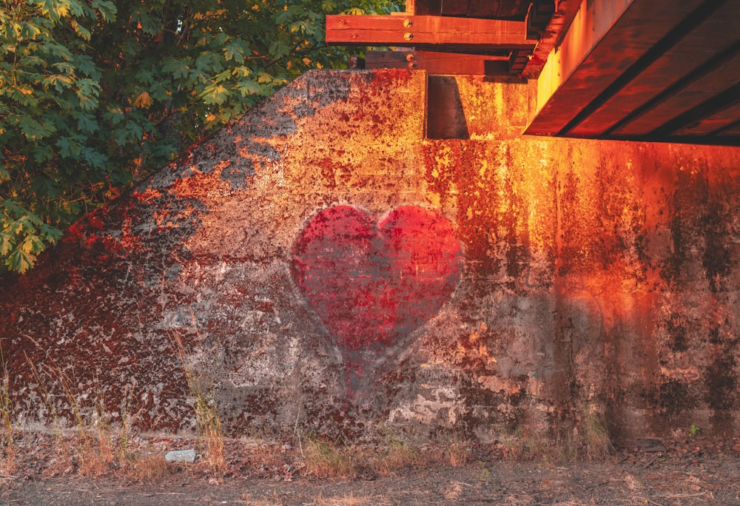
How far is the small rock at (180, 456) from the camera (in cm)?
473.0
